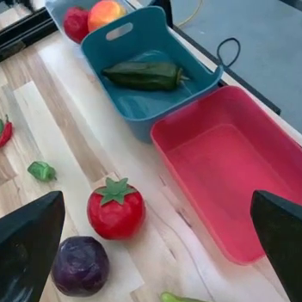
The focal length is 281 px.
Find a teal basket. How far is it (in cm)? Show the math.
Pixel: (151, 105)
Edges: (109, 97), (178, 39)
Span in the image = √((178 - 109)² + (97 - 39)²) = 90 px
Actual span ≈ 14.1 cm
Depth = focal length × actual span / span in the image = 281 × 14.1 / 90 = 44.0 cm
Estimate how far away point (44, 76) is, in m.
0.534
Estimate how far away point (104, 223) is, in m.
0.304
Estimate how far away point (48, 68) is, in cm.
54.3
